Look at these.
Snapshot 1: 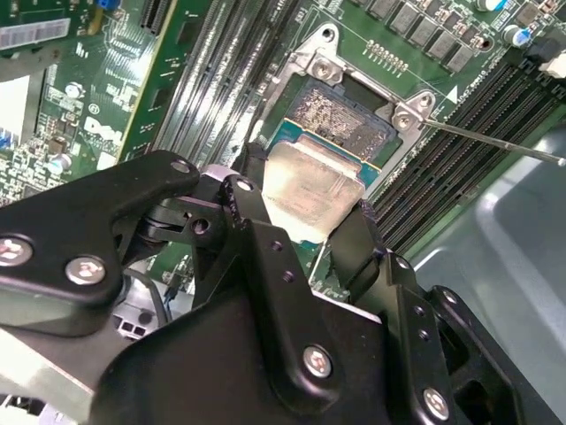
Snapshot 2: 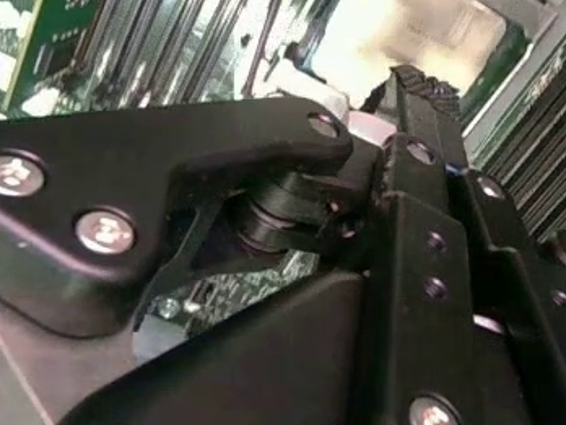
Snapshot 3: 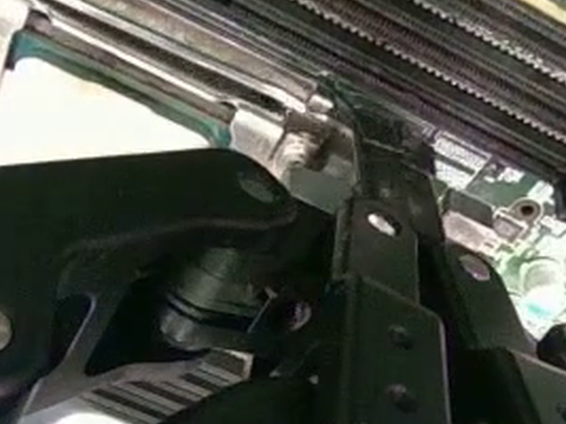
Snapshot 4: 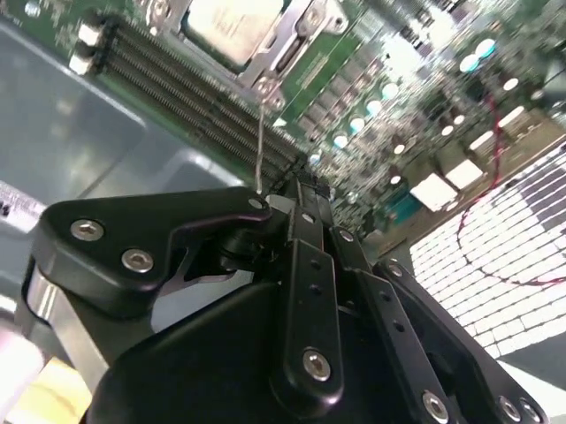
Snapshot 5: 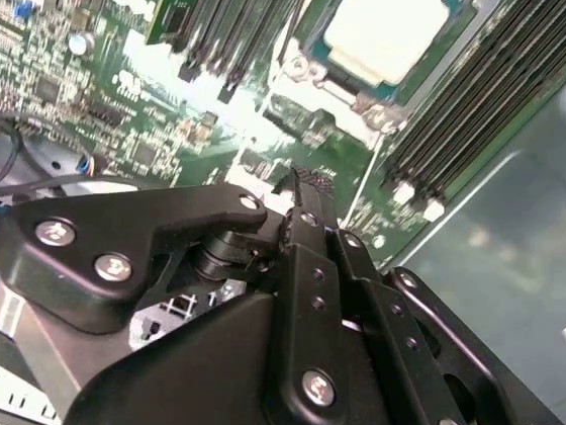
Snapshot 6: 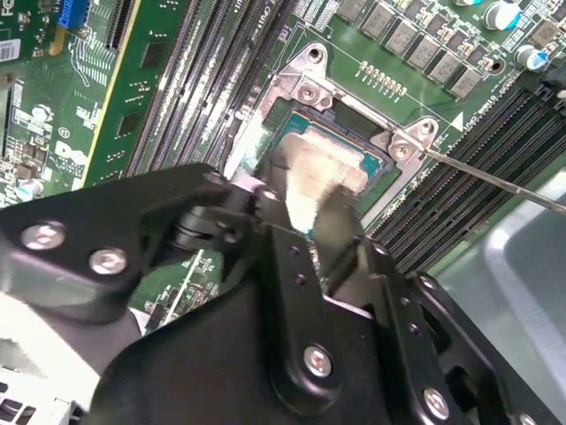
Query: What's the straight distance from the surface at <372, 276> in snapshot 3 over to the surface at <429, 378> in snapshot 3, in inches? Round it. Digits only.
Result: 1
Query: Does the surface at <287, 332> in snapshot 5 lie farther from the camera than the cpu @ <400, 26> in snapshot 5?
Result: No.
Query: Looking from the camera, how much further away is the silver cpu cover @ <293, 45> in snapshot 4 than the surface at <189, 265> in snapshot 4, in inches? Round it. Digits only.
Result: 4
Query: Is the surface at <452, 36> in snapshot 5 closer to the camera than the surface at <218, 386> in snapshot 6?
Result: No.
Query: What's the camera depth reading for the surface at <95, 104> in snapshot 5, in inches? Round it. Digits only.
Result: 8
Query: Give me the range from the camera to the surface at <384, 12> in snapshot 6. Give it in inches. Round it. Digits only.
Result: 5
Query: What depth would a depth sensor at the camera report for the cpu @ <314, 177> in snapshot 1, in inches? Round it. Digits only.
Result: 5
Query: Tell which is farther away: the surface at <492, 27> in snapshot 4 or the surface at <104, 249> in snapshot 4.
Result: surface at <492, 27> in snapshot 4
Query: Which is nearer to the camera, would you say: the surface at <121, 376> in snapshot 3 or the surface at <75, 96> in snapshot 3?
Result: surface at <121, 376> in snapshot 3
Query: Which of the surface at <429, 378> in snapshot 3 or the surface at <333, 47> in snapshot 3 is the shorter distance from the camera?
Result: surface at <429, 378> in snapshot 3
